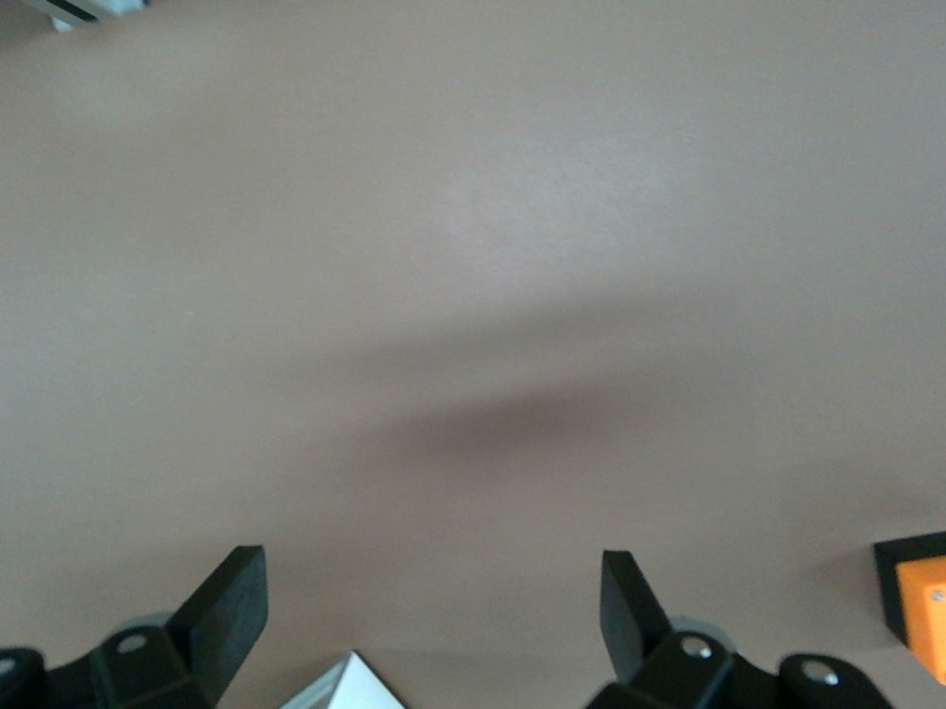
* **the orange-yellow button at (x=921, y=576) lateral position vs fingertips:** 13.0 inches right.
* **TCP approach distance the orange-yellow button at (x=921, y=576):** 8.8 inches.
